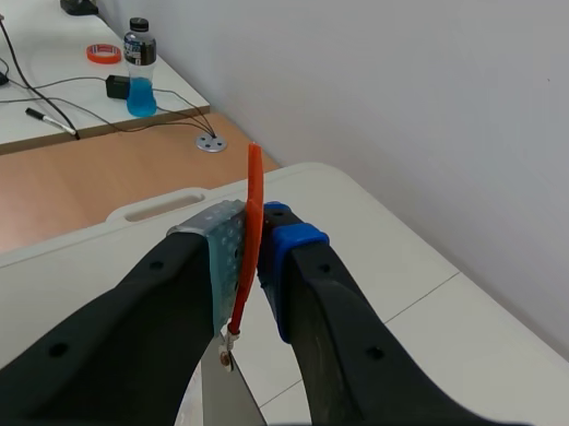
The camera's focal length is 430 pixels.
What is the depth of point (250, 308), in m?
0.455
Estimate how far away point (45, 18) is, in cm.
133.8
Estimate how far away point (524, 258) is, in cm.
63.8
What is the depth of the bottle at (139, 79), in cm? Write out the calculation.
True size ~ 22.8 cm
Edges: (139, 18), (139, 116)
Size in pixels = 116 - 18 = 98 px
Distance = focal length * true size / size in pixels = 430 * 22.8 / 98 = 100.0 cm
